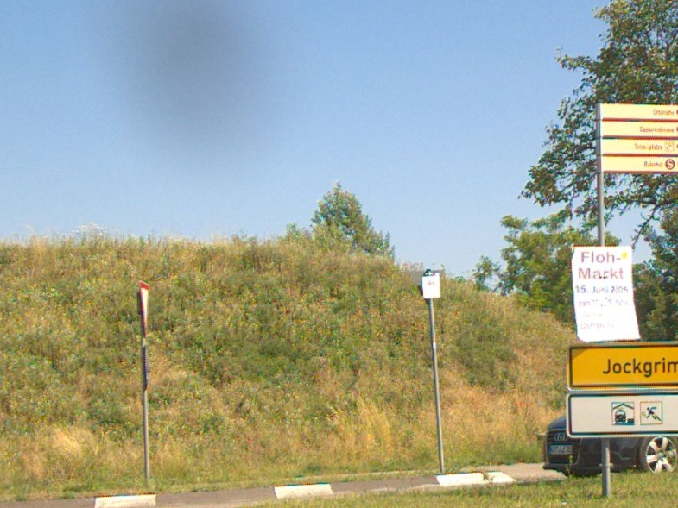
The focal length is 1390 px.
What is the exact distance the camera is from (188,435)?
25.3 m

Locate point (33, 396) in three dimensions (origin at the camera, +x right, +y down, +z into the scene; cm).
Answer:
(-572, 256, 2655)

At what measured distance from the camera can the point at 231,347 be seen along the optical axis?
2832 cm

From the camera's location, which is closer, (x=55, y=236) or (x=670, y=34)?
(x=670, y=34)

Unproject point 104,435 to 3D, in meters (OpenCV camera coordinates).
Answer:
(-4.21, 3.13, 25.32)

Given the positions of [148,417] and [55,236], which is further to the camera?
[55,236]

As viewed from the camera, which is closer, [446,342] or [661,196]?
[661,196]

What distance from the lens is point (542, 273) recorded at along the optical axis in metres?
52.7

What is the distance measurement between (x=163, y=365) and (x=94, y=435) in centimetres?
285

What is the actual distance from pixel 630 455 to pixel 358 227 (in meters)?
57.6

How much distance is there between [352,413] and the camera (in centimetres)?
2637

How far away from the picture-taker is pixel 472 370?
28936 mm

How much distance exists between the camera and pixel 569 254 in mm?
51368

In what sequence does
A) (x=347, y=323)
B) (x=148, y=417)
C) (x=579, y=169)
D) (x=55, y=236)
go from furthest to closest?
(x=55, y=236)
(x=347, y=323)
(x=148, y=417)
(x=579, y=169)

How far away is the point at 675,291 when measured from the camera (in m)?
43.1

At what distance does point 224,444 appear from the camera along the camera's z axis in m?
24.8

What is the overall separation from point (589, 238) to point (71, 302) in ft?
96.8

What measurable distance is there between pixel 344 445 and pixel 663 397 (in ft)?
42.4

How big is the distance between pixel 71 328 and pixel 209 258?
3740 mm

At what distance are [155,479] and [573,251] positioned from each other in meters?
33.9

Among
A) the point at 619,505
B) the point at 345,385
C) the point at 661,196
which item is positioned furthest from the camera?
the point at 345,385

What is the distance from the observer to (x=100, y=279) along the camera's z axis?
30432 mm

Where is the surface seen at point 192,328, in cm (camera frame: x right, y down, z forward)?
(-295, 144, 2845)
